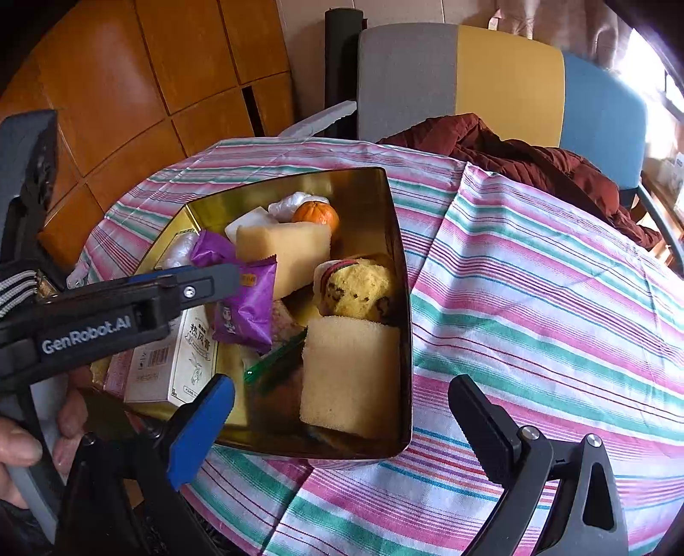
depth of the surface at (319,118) 69.6 centimeters
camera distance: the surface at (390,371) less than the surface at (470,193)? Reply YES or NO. YES
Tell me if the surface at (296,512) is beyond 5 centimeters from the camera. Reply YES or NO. YES
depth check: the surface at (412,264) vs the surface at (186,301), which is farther the surface at (412,264)
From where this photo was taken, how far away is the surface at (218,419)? 8.9 centimeters
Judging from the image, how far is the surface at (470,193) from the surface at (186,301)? 36.0 centimeters
